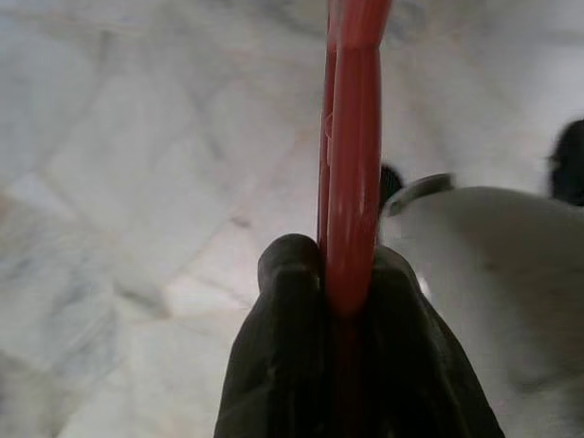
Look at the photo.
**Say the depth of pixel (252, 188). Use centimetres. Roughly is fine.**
64 cm

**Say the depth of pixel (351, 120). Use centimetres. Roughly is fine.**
7 cm

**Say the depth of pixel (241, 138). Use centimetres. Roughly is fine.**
63 cm

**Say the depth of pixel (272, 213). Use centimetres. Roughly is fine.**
65 cm

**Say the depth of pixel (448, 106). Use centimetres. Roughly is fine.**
57 cm

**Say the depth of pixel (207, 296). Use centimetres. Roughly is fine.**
69 cm

